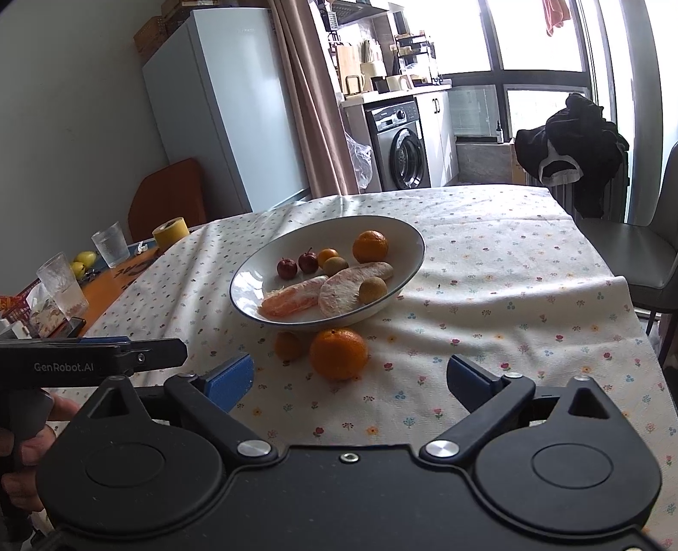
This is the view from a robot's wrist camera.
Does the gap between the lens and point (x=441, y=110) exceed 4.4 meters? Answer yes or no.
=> No
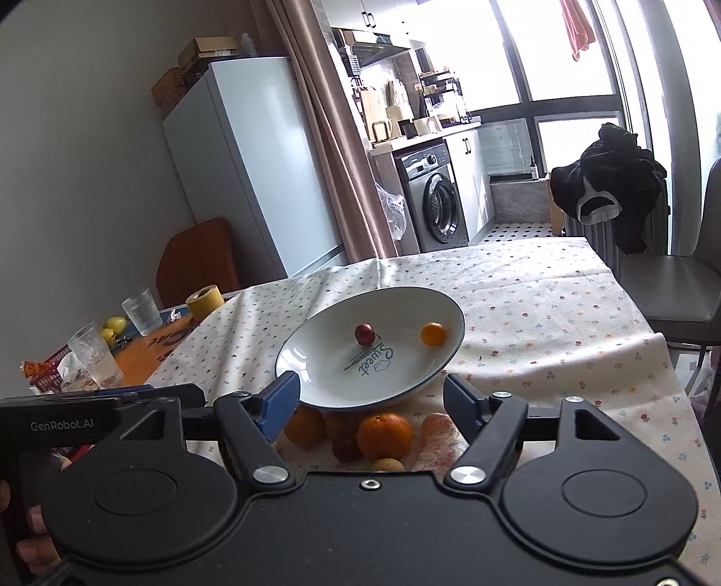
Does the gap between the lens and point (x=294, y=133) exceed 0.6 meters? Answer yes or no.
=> Yes
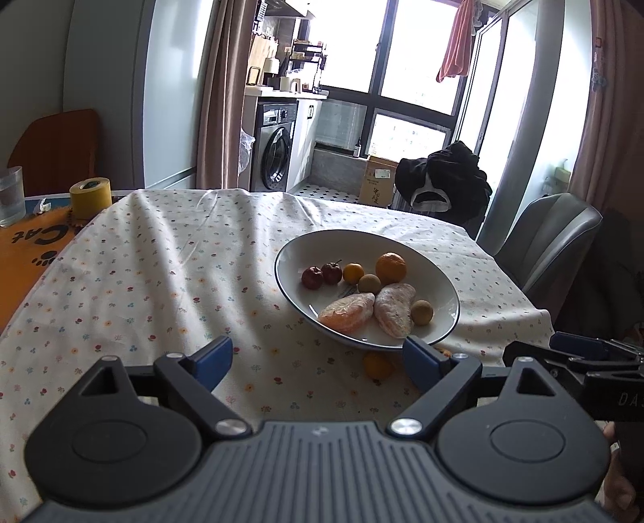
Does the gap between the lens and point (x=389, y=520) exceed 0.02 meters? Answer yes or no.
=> Yes
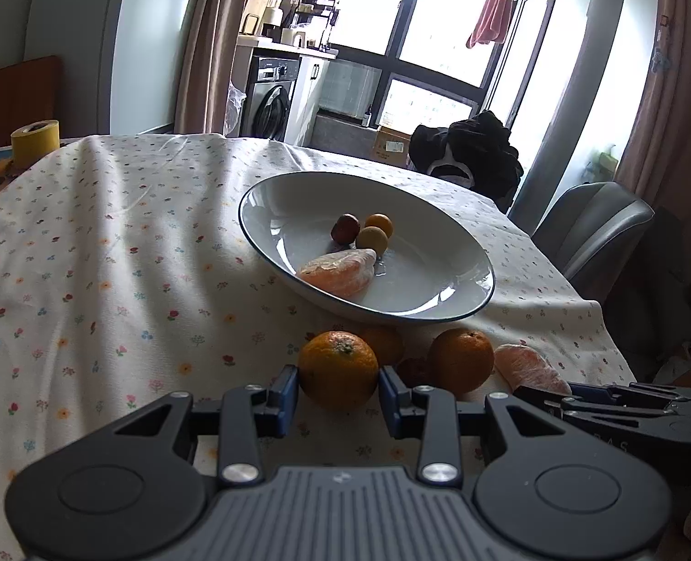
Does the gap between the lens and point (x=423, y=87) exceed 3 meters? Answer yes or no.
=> No
